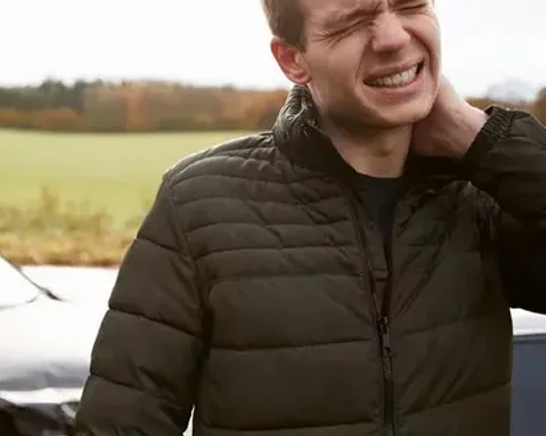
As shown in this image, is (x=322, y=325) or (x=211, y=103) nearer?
(x=322, y=325)

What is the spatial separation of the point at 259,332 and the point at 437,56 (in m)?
0.47

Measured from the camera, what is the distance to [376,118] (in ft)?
4.92

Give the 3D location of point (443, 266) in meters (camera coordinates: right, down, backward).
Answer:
(0.24, 0.07, -1.52)

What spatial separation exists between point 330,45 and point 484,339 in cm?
47

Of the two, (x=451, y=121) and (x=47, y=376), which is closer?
(x=451, y=121)

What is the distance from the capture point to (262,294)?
143cm

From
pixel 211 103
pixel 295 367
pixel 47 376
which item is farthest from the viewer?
pixel 211 103

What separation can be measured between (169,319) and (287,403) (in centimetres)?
19

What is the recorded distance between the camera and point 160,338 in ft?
4.69

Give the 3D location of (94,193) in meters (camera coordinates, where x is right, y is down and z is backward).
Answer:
(-1.73, -0.24, -10.52)

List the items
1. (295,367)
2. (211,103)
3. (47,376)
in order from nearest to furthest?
(295,367), (47,376), (211,103)

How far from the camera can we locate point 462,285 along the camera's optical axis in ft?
5.00

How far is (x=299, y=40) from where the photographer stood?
1545mm

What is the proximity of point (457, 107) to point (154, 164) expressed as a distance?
341 inches

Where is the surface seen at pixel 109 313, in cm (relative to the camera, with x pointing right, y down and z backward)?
(-22, 13, -148)

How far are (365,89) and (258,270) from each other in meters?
0.29

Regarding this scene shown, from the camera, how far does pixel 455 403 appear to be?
4.88 ft

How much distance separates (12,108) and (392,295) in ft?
29.8

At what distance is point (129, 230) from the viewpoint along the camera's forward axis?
9870mm

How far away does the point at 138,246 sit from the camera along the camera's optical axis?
1476mm

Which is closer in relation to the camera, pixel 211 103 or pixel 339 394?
pixel 339 394

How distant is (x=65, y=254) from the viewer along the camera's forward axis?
10.0 m
